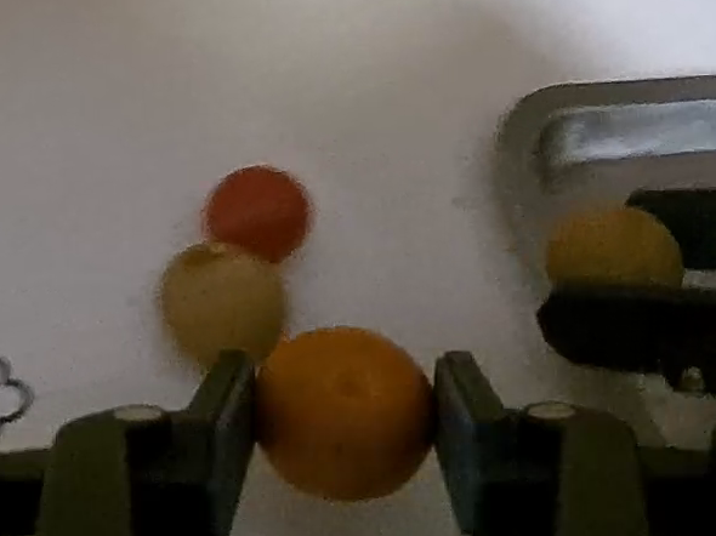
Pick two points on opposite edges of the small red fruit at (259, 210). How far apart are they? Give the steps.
Real size ≈ 2.4 cm
Edge pixels: (209, 196), (310, 226)
Apparent size = √((310 − 209)² + (226 − 196)²) = 105 px
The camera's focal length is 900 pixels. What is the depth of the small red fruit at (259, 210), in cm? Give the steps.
Depth = focal length × real size ÷ apparent size = 900 × 2.4 ÷ 105 = 20.6 cm
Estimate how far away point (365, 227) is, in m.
0.230
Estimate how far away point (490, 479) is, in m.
0.109
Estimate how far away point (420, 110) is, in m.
0.268
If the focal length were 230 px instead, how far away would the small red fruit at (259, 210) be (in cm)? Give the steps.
Depth = focal length × real size ÷ apparent size = 230 × 2.4 ÷ 105 = 5.3 cm
